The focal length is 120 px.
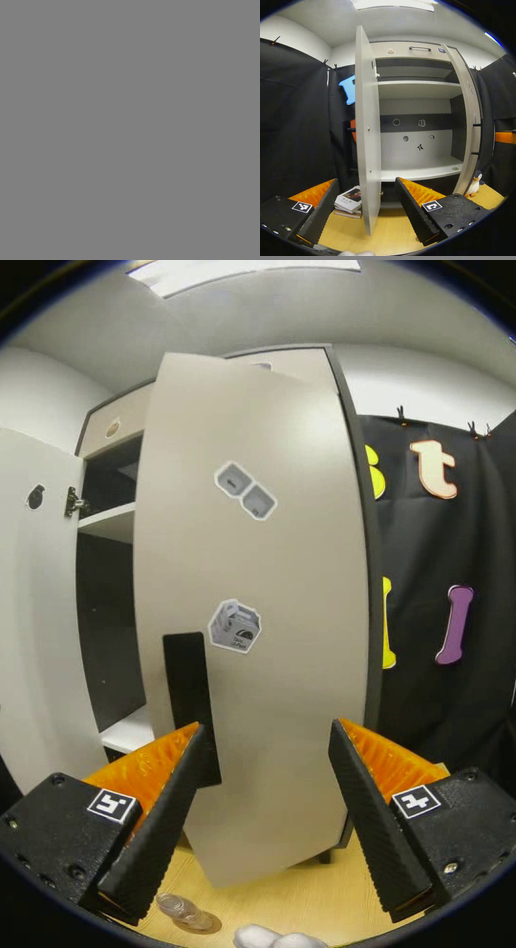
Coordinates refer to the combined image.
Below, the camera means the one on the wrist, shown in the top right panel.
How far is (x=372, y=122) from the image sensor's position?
0.860 feet

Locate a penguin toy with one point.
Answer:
(475,183)

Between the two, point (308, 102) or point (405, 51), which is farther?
point (308, 102)

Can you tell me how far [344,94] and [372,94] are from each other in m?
0.82

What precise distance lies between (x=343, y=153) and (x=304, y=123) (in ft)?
1.59

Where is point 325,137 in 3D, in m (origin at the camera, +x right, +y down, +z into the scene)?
(-0.540, 0.095, 0.887)

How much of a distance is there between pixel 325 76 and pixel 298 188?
1.16 metres

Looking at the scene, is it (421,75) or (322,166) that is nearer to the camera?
(421,75)

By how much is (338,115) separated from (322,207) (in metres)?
1.00

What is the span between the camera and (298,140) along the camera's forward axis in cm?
60.6

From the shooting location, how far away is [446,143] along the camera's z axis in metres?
0.69

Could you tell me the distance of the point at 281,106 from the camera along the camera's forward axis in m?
0.48

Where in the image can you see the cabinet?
(420, 117)

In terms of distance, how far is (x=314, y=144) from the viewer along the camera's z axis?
2.467 ft

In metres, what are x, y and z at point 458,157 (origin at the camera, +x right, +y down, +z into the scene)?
(0.439, 0.194, 0.580)

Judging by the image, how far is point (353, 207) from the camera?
1.537ft

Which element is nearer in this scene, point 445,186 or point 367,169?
point 367,169

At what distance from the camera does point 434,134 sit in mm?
687

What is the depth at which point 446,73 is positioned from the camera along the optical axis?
55.9 centimetres
